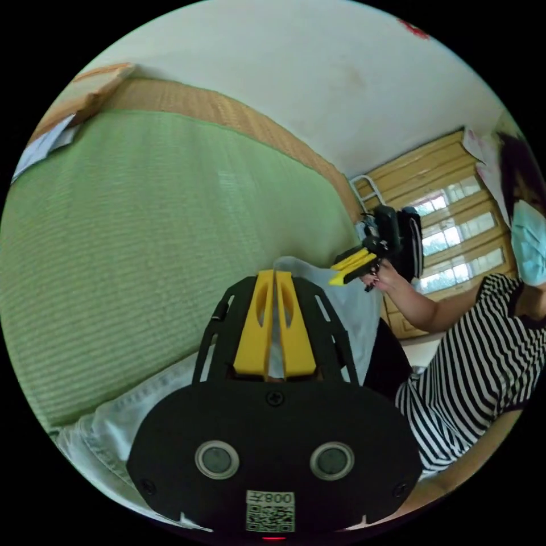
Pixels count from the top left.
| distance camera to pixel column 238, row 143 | 36.2 centimeters |
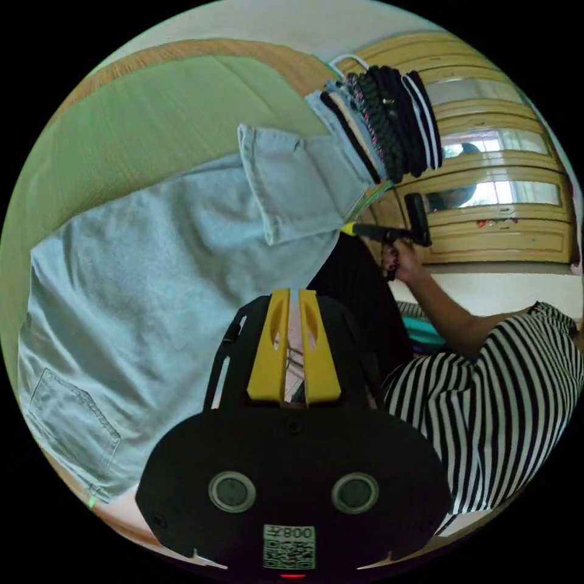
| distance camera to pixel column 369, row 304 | 42.8 centimeters |
